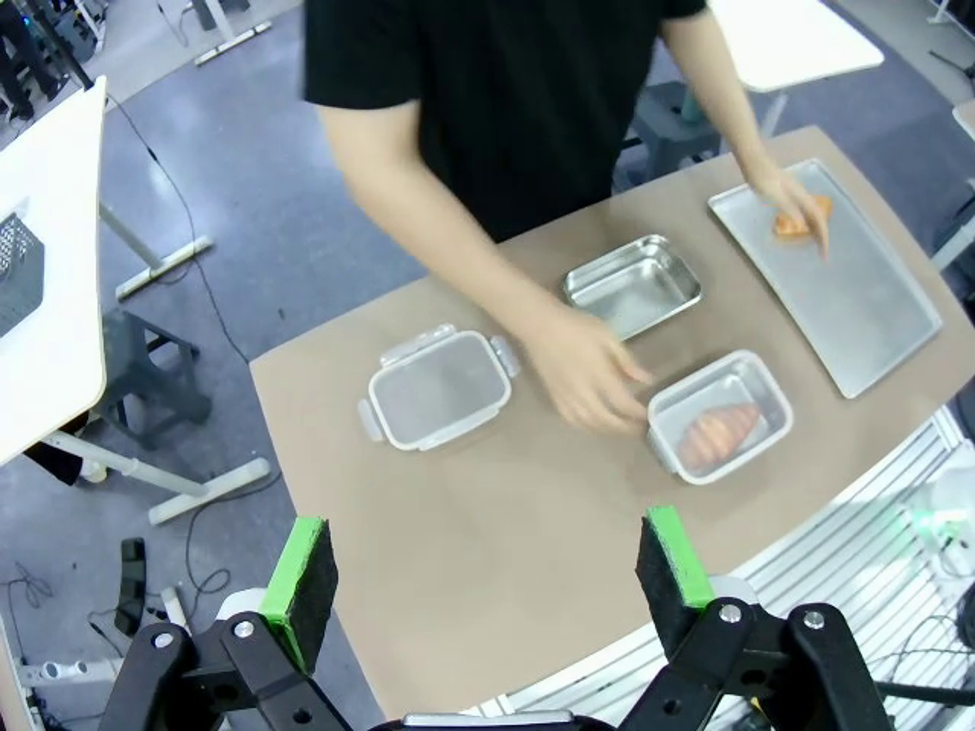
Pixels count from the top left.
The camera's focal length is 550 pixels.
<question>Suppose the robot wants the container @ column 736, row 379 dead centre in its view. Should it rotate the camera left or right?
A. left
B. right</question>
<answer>B.</answer>
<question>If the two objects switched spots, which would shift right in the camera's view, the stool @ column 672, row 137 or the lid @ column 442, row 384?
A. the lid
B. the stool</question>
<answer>A.</answer>
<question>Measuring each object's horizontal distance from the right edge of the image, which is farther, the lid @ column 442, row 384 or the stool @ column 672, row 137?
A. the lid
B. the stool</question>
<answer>A.</answer>
